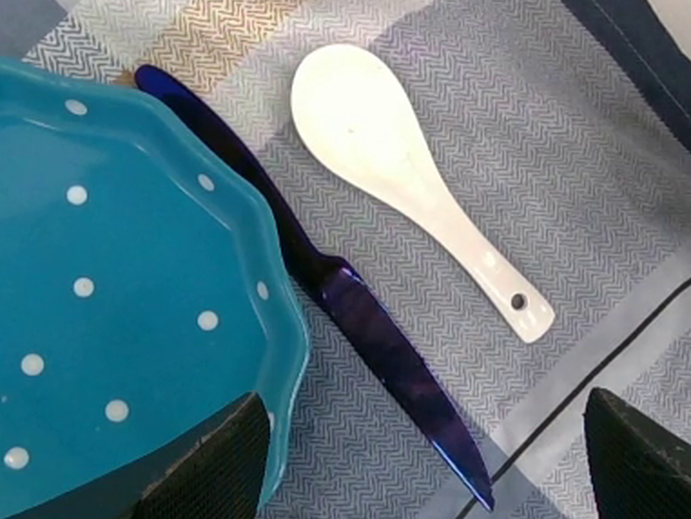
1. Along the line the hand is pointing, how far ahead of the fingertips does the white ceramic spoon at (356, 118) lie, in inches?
5.6 inches
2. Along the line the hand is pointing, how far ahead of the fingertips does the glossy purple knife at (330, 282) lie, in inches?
3.7 inches
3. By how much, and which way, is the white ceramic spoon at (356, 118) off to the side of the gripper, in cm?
Left 2.5 centimeters
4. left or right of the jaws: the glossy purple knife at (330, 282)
Left
